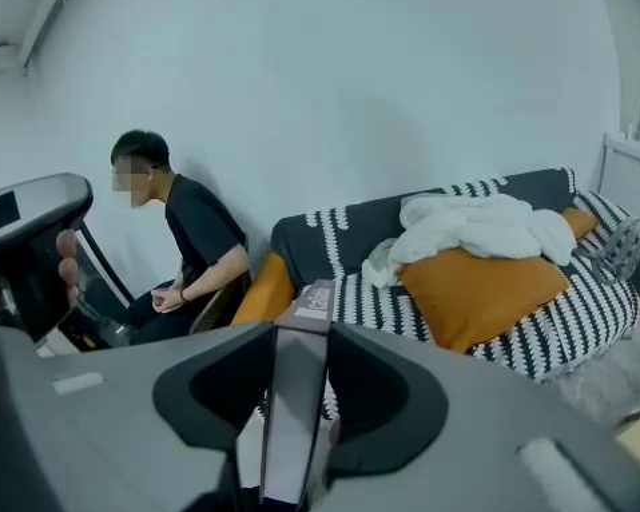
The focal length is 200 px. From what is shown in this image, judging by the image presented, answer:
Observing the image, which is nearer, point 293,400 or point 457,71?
point 293,400

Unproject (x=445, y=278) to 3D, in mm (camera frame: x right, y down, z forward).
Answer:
(364, 74, 559)

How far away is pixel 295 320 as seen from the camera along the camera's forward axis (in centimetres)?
11.0

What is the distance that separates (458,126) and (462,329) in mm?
663

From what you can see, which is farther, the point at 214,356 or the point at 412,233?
the point at 412,233

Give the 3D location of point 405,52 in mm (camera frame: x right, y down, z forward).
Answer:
(303, -648, 455)

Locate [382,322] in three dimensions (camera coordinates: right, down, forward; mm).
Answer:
(196, 210, 630)

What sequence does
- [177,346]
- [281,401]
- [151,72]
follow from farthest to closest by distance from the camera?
[151,72] → [281,401] → [177,346]

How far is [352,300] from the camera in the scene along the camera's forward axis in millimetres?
723

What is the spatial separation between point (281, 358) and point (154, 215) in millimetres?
1325

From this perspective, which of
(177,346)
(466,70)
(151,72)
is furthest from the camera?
(151,72)

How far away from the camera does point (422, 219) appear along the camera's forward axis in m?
0.658

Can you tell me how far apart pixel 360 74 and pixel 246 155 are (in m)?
0.522

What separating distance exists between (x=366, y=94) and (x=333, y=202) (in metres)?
0.418

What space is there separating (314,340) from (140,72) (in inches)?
49.90

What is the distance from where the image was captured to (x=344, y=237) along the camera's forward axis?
79.0 centimetres

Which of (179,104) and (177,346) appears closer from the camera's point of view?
(177,346)

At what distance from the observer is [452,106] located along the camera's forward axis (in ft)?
1.764

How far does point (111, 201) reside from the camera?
985 mm

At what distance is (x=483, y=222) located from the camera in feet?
1.828

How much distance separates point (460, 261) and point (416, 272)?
139mm

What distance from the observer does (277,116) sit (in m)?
0.627

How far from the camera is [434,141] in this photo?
0.617 m
